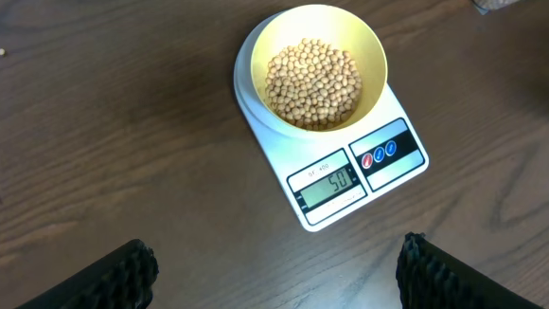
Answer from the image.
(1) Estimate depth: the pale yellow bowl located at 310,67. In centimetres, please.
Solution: Roughly 30.2 centimetres
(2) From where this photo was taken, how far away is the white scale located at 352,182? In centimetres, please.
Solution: Roughly 31.3 centimetres
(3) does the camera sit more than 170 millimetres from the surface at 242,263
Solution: Yes
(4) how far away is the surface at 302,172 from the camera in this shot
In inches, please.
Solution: Roughly 12.2 inches
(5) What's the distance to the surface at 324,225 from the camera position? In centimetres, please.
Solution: Roughly 30.8 centimetres
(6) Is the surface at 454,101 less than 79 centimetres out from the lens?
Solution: Yes
